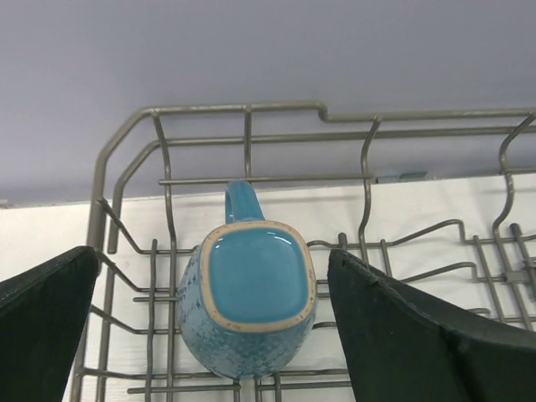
What's the horizontal offset of the dish rack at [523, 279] from the tool tip in this view? Answer: Right by 220 mm
Forward distance along the approach axis, fingertips to the dish rack? Answer: About 59 mm
